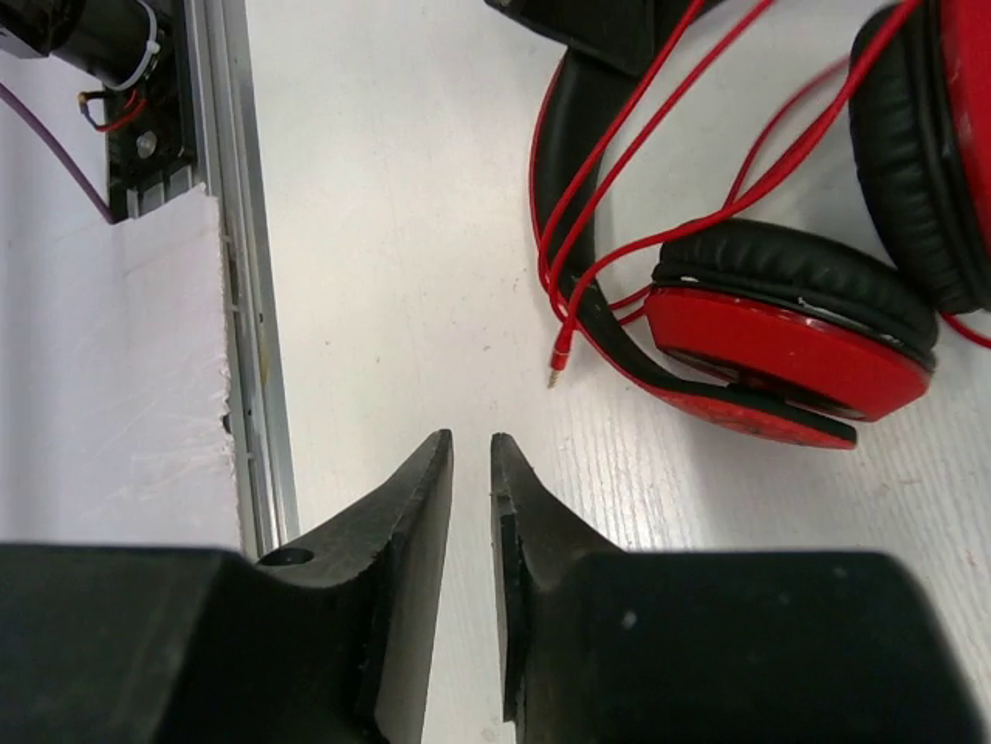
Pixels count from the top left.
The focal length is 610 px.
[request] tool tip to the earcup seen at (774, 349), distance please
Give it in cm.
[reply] 8.8 cm
